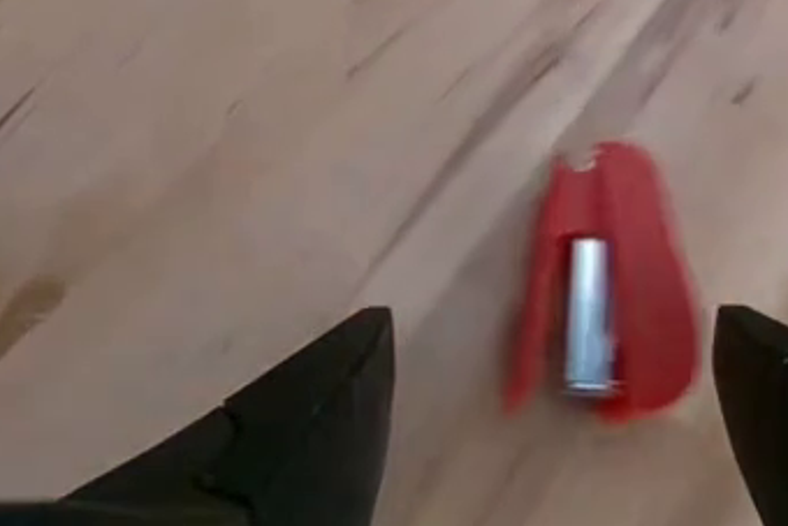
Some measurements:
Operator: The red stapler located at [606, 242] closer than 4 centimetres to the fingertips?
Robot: Yes.
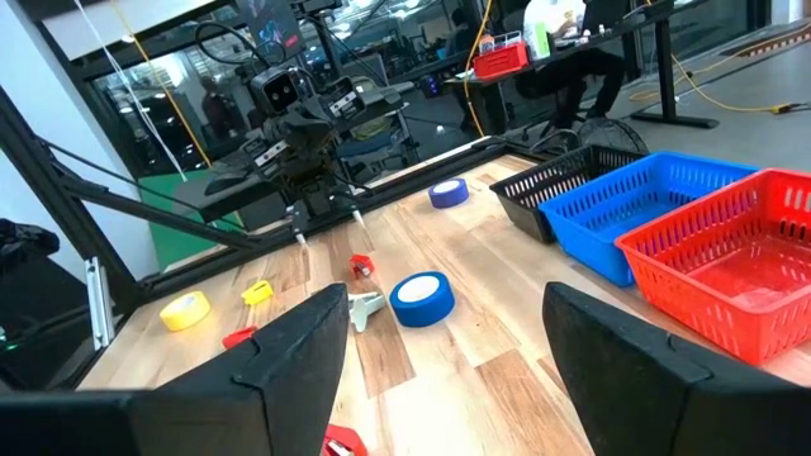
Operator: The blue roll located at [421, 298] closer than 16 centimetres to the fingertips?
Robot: No.
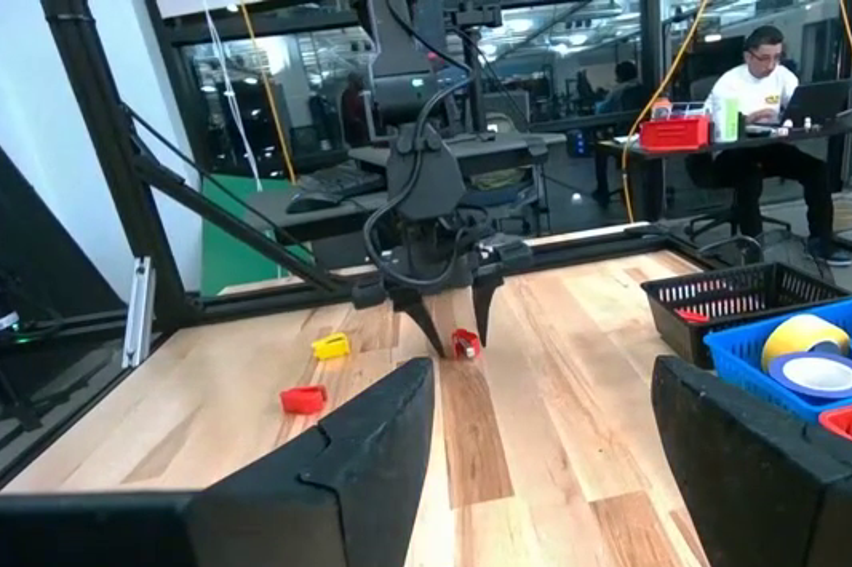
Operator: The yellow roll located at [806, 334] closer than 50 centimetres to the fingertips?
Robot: Yes.
